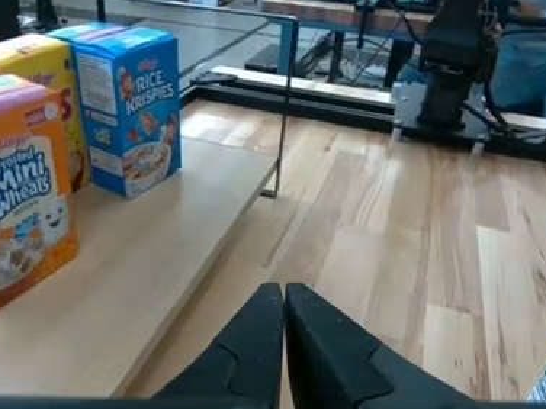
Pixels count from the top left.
How far is it from the surface at (278,184) over to the yellow box at (55,67)?
258 millimetres

Is it the yellow box at (55,67) or the surface at (418,267) that's farther from the camera?
the surface at (418,267)

whether the surface at (482,353) is farther from the viewer than the surface at (278,184)
nope

Seen from the camera, which is farther off, the surface at (13,216) or the surface at (426,321)?
the surface at (426,321)

Can you tell how far the surface at (362,261) is from the camera?
428 millimetres

Estimate the distance between the camera and the surface at (301,158).
601 millimetres

If you stretched a string from the surface at (13,216) straight to the surface at (362,261), how long would it be?
286 millimetres

